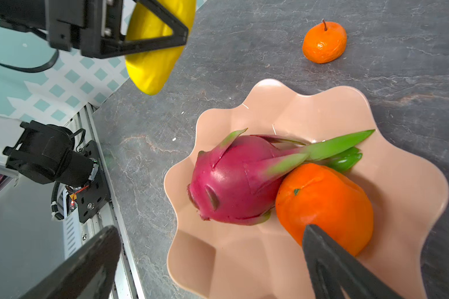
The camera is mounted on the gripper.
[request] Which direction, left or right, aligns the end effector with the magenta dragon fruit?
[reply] Right, judging by the image.
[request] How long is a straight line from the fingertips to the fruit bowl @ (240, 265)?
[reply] roughly 153 mm
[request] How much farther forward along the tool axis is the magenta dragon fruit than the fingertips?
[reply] Around 82 mm to go.
